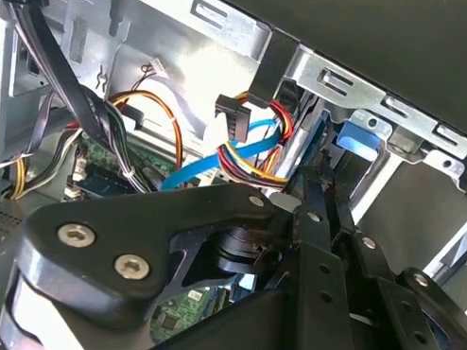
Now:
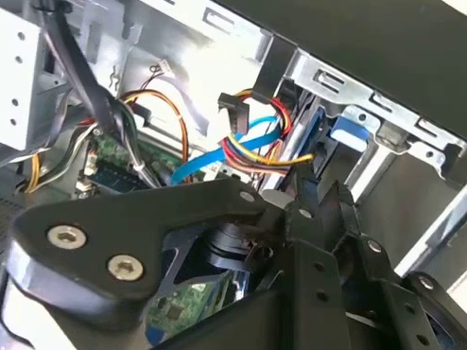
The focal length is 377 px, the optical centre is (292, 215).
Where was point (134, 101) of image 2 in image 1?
[125, 103]
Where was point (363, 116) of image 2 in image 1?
[373, 122]
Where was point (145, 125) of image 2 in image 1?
[136, 128]
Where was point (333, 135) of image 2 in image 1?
[339, 142]
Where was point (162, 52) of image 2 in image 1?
[154, 50]
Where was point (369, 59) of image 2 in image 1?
[382, 56]
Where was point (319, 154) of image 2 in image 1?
[325, 161]
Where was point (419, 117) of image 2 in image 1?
[437, 123]
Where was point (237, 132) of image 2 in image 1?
[235, 139]
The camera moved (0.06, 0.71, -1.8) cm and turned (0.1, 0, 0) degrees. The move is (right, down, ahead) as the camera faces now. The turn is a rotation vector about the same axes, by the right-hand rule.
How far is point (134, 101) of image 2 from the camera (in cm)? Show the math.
Same point in image 1: (125, 103)
Lens distortion: small
Without the rotation = (125, 103) rotated by (-0.1, 0, 0) degrees = (125, 104)
Shift in x = 125 - 134 = -9 px, too small to triangulate
Depth by eye ≈ 31.6 cm
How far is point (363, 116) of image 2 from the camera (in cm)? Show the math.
Same point in image 1: (373, 122)
Lens distortion: small
Without the rotation = (373, 122) rotated by (-0.1, 0, 0) degrees = (373, 123)
Shift in x = 373 - 363 = 10 px
Pixels from centre = 373 - 292 = 81 px
Depth = (focal length × move right - pixels from centre × move ahead) / shift = (377 × 0.06 - 81 × (-1.8)) / 10 = (22.62 - (-145.8)) / 10 = 168.42 / 10 = 16.8 cm
